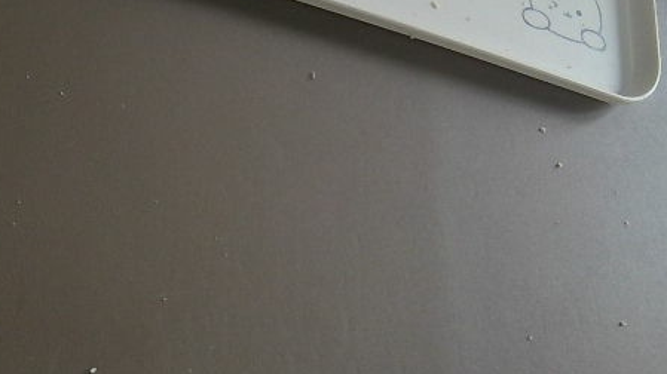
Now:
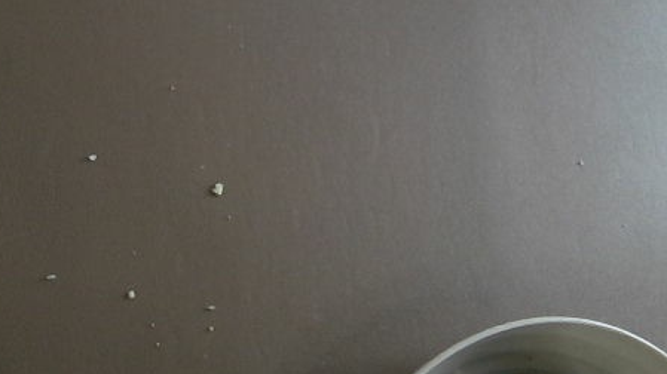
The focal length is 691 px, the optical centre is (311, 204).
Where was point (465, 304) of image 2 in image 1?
out of view
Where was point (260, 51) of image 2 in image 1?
[242, 258]
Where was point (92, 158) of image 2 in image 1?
[93, 370]
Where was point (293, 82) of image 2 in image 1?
[271, 285]
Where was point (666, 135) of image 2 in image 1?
[608, 305]
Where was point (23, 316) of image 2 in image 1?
out of view
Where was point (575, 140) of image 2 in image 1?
[525, 316]
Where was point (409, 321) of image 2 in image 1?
out of view
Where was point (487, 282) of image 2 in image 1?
out of view
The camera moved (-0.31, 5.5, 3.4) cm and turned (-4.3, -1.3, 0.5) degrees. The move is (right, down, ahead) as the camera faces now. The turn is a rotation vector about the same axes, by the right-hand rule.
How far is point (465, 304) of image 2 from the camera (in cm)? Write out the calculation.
Same point in image 1: out of view, so can't triangulate
Depth: about 25.6 cm
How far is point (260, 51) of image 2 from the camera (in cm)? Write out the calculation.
Same point in image 1: (242, 258)
Lens distortion: small
Corrected for the turn = (242, 258) rotated by (4.3, 1.3, -0.5) degrees = (258, 207)
Shift in y = 207 - 51 = 156 px
Pixels from centre = 207 - 204 = 3 px
Depth = (focal length * move down - pixels from centre * move ahead) / shift = (691 * 5.5 - 3 * 3.4) / 156 = (3800.5 - 10.2) / 156 = 3790.3 / 156 = 24.3 cm
